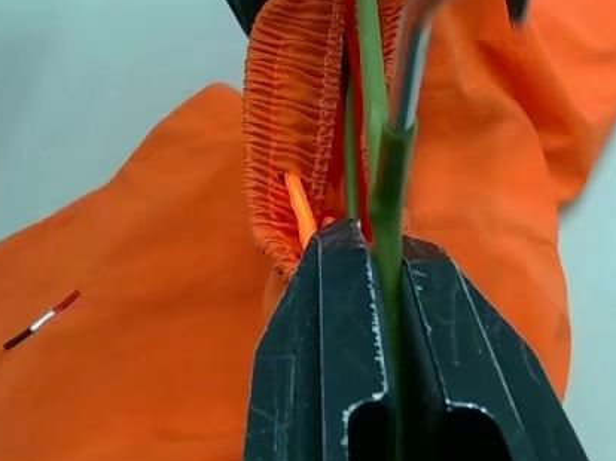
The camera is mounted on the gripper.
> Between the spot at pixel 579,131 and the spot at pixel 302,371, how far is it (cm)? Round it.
26 centimetres
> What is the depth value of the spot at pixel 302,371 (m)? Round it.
0.06 metres
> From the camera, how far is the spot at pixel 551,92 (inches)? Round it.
11 inches
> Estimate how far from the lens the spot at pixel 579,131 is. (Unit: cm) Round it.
28 centimetres
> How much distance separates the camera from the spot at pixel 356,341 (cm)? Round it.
6 centimetres
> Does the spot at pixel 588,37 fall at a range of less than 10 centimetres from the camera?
No
